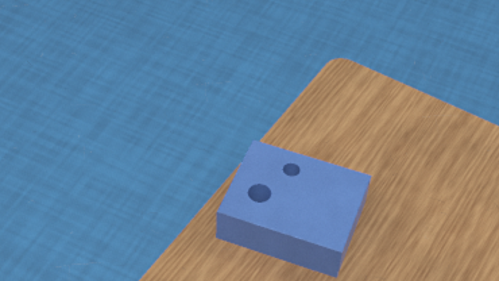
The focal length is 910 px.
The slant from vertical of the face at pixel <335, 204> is 90 deg.
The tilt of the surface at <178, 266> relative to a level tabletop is 0 deg.
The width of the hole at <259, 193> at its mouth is 14 mm.
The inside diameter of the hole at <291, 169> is 10 mm.
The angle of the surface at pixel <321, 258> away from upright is 0 deg.
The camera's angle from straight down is 42 deg.
